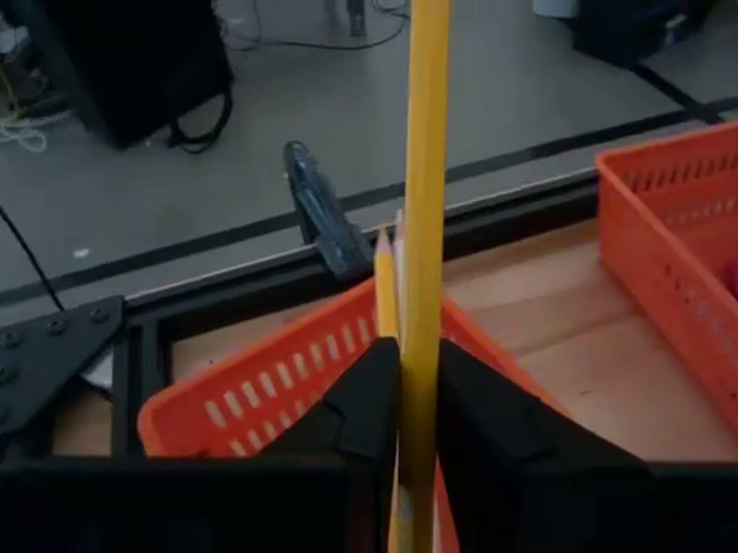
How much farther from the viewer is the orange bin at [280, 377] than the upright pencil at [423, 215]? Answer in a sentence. In this image, the orange bin at [280, 377] is behind the upright pencil at [423, 215] by roughly 93 millimeters.
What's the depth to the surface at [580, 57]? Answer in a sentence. The photo places the surface at [580, 57] at a depth of 2113 millimeters.
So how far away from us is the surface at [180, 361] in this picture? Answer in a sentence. The estimated depth of the surface at [180, 361] from the camera is 242 millimeters.
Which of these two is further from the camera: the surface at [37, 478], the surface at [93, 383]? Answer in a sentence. Between the surface at [37, 478] and the surface at [93, 383], the more distant from the lens is the surface at [93, 383].
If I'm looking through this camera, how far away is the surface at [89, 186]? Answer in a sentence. Along the camera's viewing axis, the surface at [89, 186] is 1764 millimeters out.
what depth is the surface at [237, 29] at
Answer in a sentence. The range from the camera to the surface at [237, 29] is 2524 millimeters.
